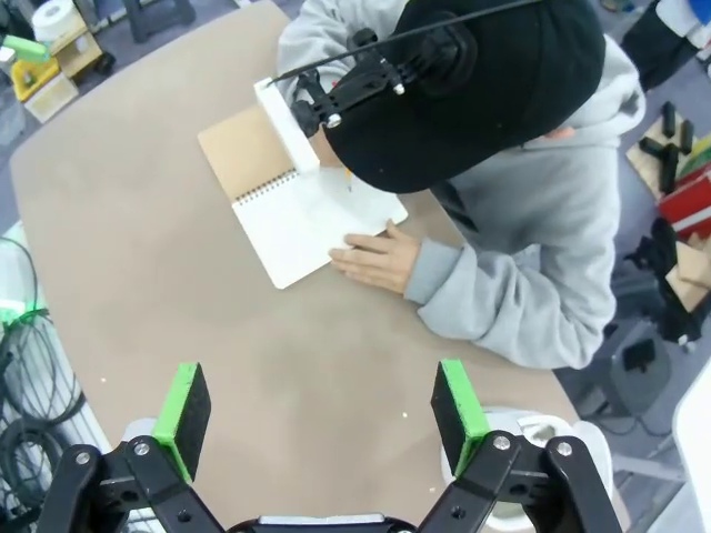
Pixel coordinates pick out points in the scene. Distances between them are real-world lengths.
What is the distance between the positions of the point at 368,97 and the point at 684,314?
1.354 metres

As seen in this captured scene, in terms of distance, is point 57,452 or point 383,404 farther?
point 57,452

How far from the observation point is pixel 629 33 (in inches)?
44.53

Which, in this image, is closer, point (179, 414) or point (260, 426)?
point (179, 414)

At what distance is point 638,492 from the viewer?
134.8 centimetres

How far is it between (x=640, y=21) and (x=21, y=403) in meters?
2.205

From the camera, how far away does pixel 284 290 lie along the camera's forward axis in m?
0.534

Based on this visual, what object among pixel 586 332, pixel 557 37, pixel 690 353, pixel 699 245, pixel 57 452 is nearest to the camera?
pixel 557 37

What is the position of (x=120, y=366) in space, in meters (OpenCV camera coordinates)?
(-0.331, 0.130, 0.491)

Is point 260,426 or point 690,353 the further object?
point 690,353

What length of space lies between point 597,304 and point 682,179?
5.936ft

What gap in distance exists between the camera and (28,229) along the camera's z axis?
1.699ft

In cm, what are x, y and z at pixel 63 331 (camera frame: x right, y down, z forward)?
(-43.9, 8.6, 49.2)

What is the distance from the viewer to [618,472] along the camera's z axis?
1380mm

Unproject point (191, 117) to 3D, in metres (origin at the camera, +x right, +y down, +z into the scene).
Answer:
(-0.265, -0.253, 0.580)

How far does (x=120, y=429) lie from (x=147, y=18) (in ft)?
6.586

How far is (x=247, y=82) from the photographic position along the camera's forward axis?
23.64 inches

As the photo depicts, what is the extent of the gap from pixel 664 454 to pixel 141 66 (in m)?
2.440

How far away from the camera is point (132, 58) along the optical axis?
1.545m

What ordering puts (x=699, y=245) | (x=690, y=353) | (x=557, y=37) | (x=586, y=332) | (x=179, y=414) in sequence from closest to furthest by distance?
(x=179, y=414)
(x=557, y=37)
(x=586, y=332)
(x=699, y=245)
(x=690, y=353)

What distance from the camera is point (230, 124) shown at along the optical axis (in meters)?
0.580

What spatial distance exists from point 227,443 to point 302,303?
21.5 centimetres

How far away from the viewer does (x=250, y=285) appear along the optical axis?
20.94 inches
